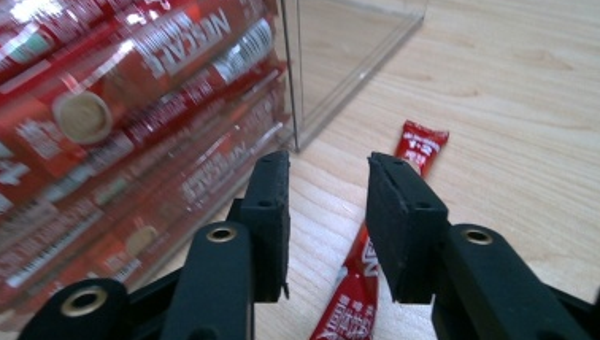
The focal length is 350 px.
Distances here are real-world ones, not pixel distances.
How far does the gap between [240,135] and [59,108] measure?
8.0 centimetres

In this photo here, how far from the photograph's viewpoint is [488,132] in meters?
0.206

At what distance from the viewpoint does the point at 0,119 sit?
8.6 centimetres

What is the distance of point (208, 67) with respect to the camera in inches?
5.29

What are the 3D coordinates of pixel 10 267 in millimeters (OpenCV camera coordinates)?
(-87, 29, 103)

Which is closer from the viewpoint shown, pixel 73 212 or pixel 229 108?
pixel 73 212

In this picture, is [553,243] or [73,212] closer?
[73,212]

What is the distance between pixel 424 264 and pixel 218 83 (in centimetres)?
10.3

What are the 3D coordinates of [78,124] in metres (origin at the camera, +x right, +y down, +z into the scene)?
(-0.063, -0.013, 0.098)

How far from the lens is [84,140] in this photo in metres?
0.101

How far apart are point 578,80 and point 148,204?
280mm

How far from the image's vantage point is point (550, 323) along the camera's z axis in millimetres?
49

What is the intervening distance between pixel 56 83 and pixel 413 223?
100 mm

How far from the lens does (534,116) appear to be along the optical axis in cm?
21.4

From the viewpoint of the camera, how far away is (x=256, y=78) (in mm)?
156

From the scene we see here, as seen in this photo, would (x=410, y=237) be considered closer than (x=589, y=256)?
Yes

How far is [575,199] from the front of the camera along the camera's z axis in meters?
0.173
